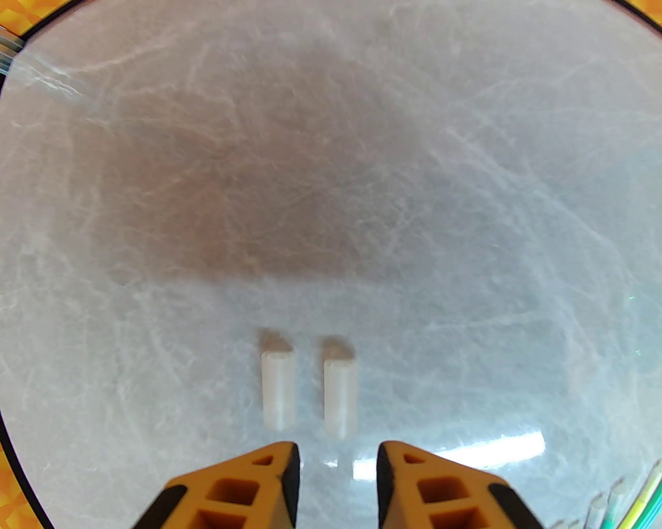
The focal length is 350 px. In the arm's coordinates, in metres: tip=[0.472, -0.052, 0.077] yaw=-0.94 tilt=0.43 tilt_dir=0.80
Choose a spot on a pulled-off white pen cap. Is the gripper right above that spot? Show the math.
Pulled-off white pen cap: at (341, 373)
Where the gripper would land: (322, 369)
Error right in the image ≈ 0.009 m
Error up in the image ≈ -0.001 m
Image right, in the arm's axes = (cos(yaw), sin(yaw)) = (cos(-0.94), sin(-0.94)) = (0.590, -0.808)
Image up, in the arm's axes = (-sin(yaw), cos(yaw)) = (0.808, 0.590)
Move = error right · image right + error up · image up = 0.009 · (0.590, -0.808) + (-0.001) · (0.808, 0.590) = (0.005, -0.008) m
Target = tip + move = (0.472, -0.052) + (0.005, -0.008) = (0.477, -0.060) m
Distance to move = √(0.005² + (-0.008)²) = 0.009 m
Lined up (within 0.02 m)? 0.009 < 0.02, so yes
